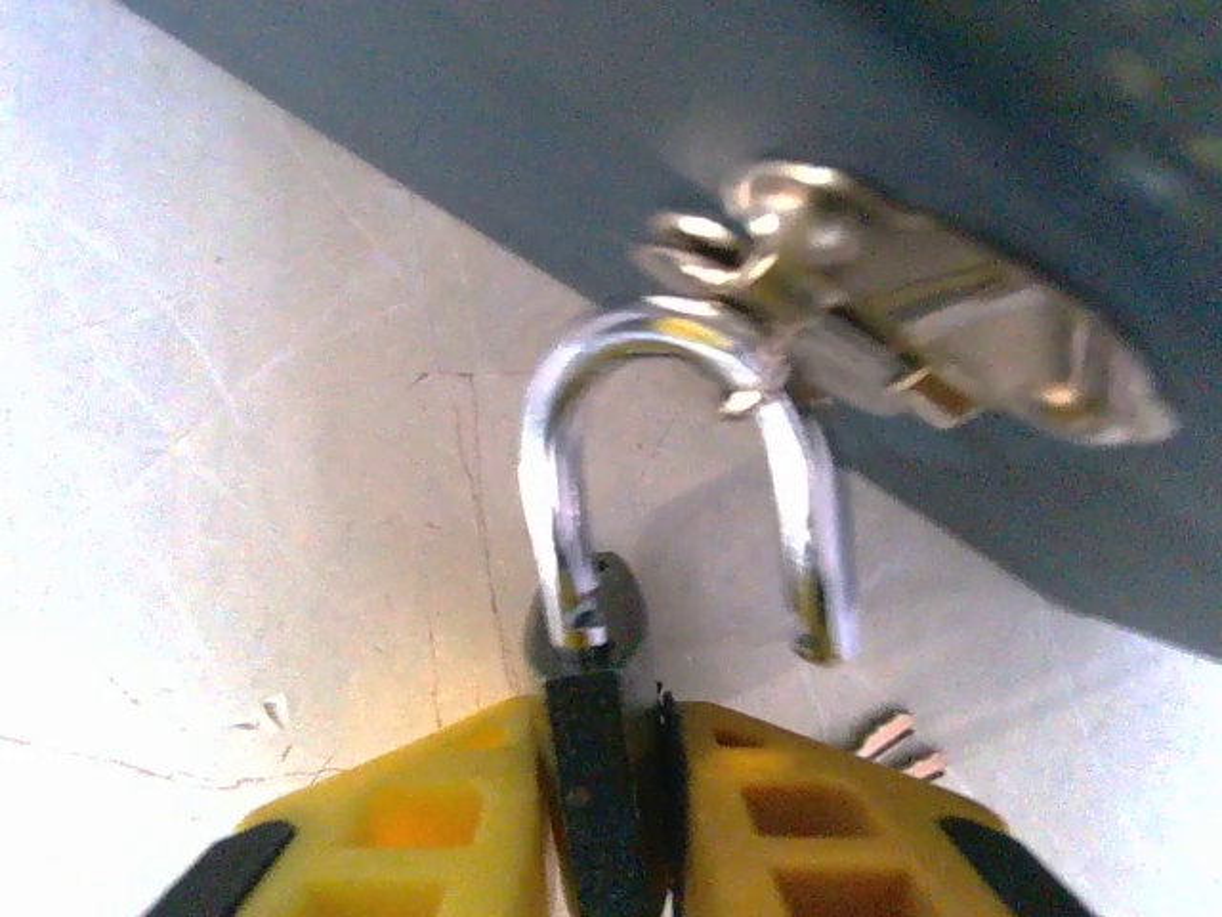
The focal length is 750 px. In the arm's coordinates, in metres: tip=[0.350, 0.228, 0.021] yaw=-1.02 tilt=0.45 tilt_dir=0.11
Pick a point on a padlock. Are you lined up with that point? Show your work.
Padlock: at (592, 623)
Where the gripper would land: (614, 744)
Gap right in the image ≈ -0.007 m
Gap up in the image ≈ 0.022 m
Image right, in the arm's axes = (cos(yaw), sin(yaw)) = (cos(-1.02), sin(-1.02)) = (0.523, -0.852)
Image up, in the arm's axes = (-sin(yaw), cos(yaw)) = (0.852, 0.523)
Move = gap right × image right + gap up × image up = -0.007 × (0.523, -0.852) + 0.022 × (0.852, 0.523) = (0.015, 0.017) m
Target = tip + move = (0.350, 0.228) + (0.015, 0.017) = (0.365, 0.245) m
Distance to move = √(0.015² + 0.017²) = 0.023 m
Lined up (within 0.02 m)? 0.023 ≥ 0.02, so no
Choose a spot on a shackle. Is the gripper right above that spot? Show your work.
Shackle: at (669, 337)
Where the gripper would land: (614, 744)
Gap right in the image ≈ -0.002 m
Gap up in the image ≈ 0.046 m
Image right, in the arm's axes = (cos(yaw), sin(yaw)) = (cos(-1.02), sin(-1.02)) = (0.523, -0.852)
Image up, in the arm's axes = (-sin(yaw), cos(yaw)) = (0.852, 0.523)
Move = gap right × image right + gap up × image up = -0.002 × (0.523, -0.852) + 0.046 × (0.852, 0.523) = (0.038, 0.026) m
Target = tip + move = (0.350, 0.228) + (0.038, 0.026) = (0.388, 0.254) m
Distance to move = √(0.038² + 0.026²) = 0.046 m
Lined up (within 0.02 m)? 0.046 ≥ 0.02, so no
